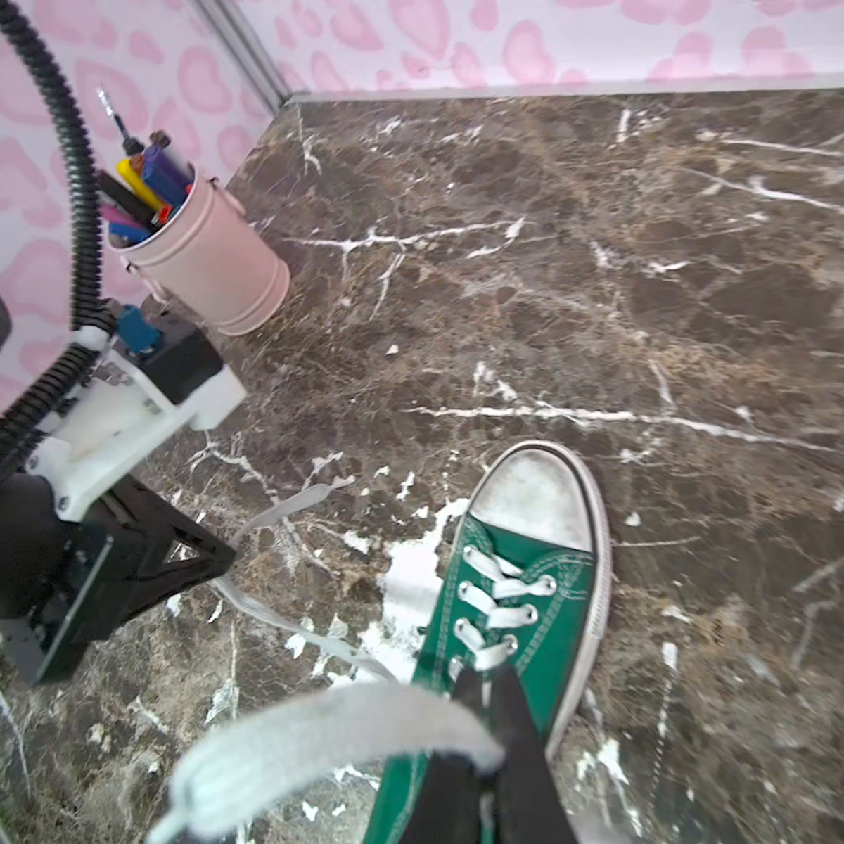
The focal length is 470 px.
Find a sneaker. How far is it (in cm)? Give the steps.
Position in the image: (523, 602)
Endpoints: (446, 568), (605, 616)
Apparent size = √((605 - 446)² + (616 - 568)²) = 166 px
Actual size ≈ 8.8 cm
Depth = focal length · actual size / apparent size = 470 · 8.8 / 166 = 24.9 cm
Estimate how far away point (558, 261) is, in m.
0.38
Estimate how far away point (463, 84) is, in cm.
53.3
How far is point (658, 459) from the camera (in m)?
0.29
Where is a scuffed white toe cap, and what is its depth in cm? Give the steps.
Position in the image: (528, 499)
Endpoints: (486, 478), (587, 509)
Apparent size = √((587 - 486)² + (509 - 478)²) = 106 px
Actual size ≈ 5.9 cm
Depth = focal length · actual size / apparent size = 470 · 5.9 / 106 = 26.2 cm
